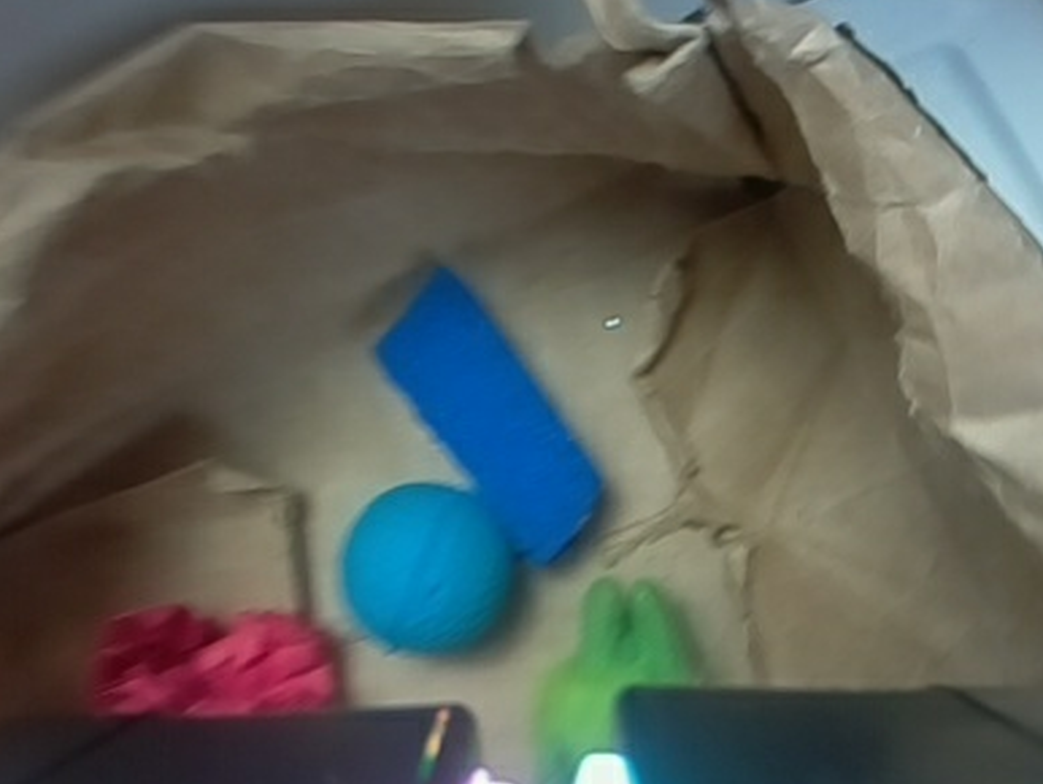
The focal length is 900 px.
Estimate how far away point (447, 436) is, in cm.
21.2
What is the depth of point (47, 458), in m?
0.233
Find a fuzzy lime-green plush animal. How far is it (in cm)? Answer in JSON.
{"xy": [630, 631], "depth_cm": 20.0}
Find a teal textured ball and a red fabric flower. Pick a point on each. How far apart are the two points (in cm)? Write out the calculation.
Teal textured ball: pixel (425, 550), depth ≈ 19.2 cm
Red fabric flower: pixel (166, 658), depth ≈ 20.0 cm
Gap across the image ≈ 6.5 cm
Depth gap = 20.0 − 19.2 = 0.8 cm
Distance = √(gap across the image² + depth gap²) = √(6.5² + 0.8²) = 6.5 cm
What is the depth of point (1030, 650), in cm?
20.0
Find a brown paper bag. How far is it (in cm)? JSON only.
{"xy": [863, 428], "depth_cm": 21.4}
